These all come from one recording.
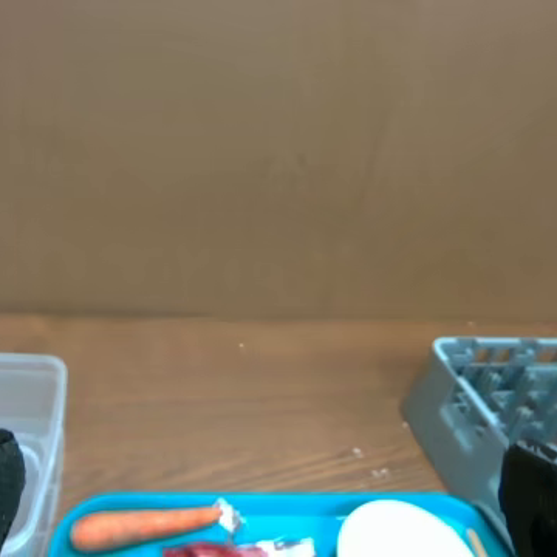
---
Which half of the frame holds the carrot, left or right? left
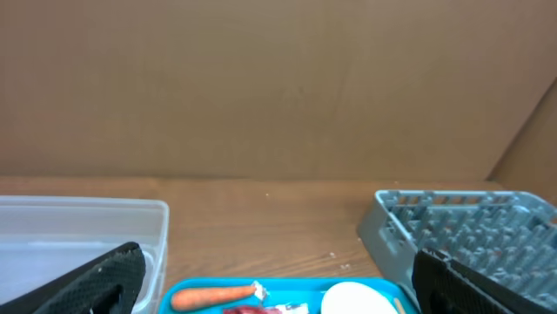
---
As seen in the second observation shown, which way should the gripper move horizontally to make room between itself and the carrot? right
